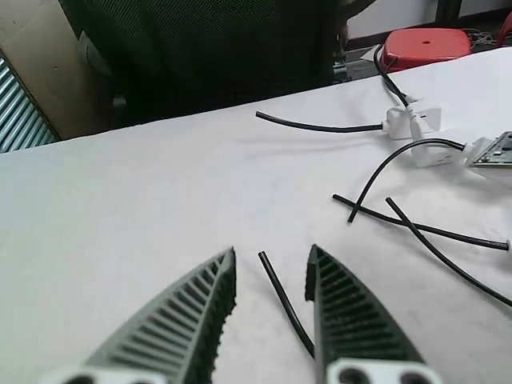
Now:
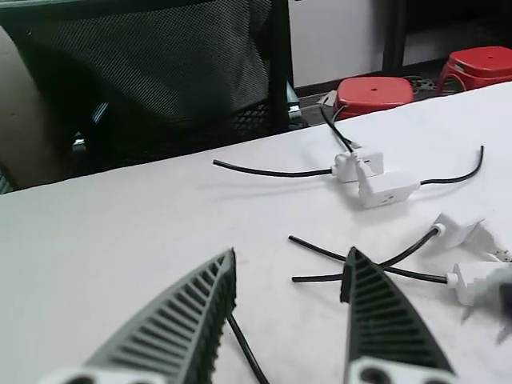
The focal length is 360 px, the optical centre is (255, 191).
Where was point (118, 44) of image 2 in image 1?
out of view
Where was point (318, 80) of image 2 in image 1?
[362, 33]
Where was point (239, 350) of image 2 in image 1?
[279, 305]
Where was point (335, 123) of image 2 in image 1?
[388, 75]
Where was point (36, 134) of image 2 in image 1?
[78, 86]
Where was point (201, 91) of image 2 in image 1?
[241, 41]
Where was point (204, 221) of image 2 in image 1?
[244, 175]
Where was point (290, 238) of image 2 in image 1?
[333, 197]
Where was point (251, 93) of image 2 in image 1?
[297, 45]
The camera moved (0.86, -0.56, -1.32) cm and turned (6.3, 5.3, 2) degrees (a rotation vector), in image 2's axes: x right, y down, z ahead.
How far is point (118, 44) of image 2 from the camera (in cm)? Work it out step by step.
In image 1: out of view, so can't triangulate
Depth ≈ 59.1 cm
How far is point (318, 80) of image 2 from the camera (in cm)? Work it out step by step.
In image 1: (362, 33)
Lens distortion: small
Corrected for the turn = (362, 33) rotated by (-6.3, -5.3, -2) degrees = (319, 78)
Shift in y = 78 − 80 = -2 px, too small to triangulate
Depth ≈ 230.0 cm
